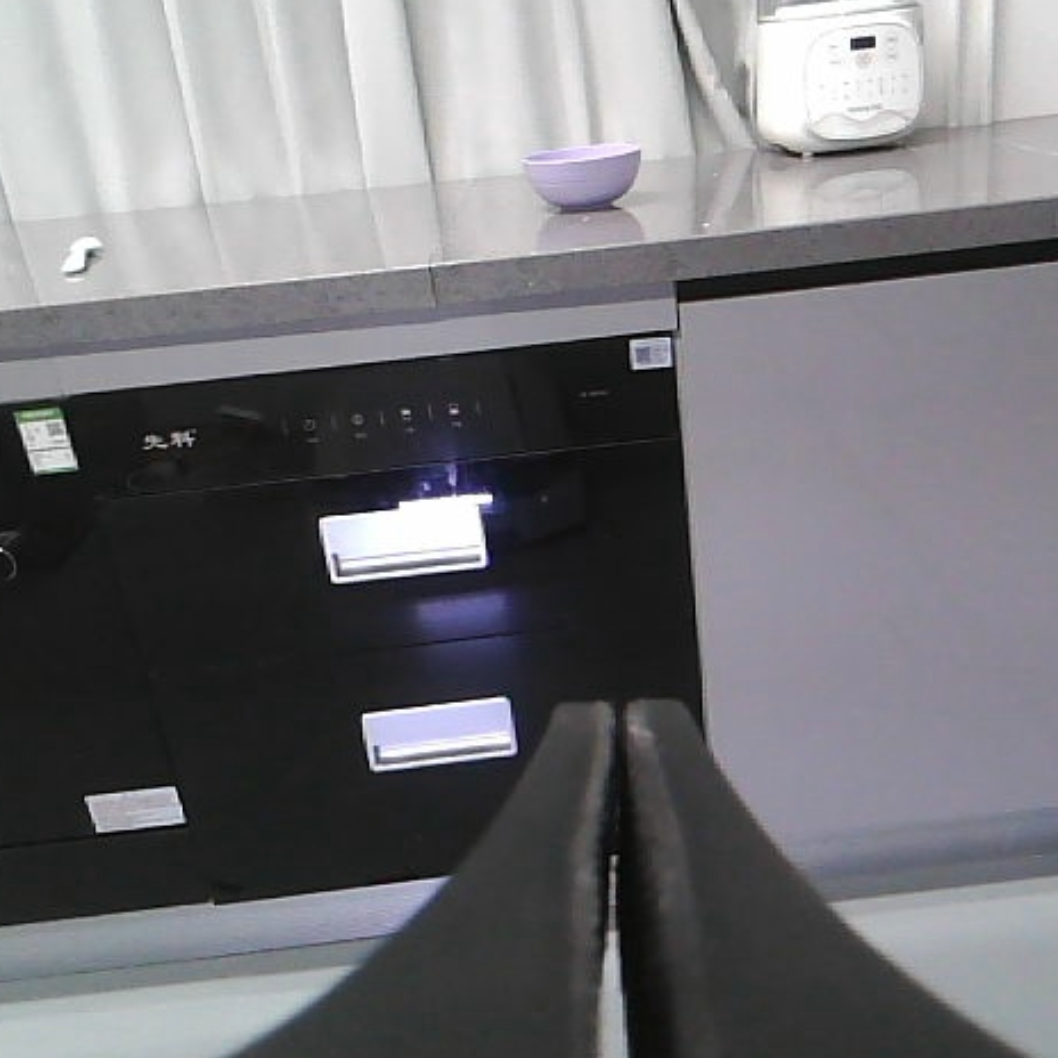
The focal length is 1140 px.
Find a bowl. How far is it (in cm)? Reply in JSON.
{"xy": [582, 176], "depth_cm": 120.7}
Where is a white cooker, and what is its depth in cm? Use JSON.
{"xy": [840, 69], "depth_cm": 140.1}
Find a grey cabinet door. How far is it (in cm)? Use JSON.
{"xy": [908, 541], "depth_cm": 119.6}
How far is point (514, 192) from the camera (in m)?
1.452
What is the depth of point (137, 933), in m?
1.361
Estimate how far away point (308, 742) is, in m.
1.273
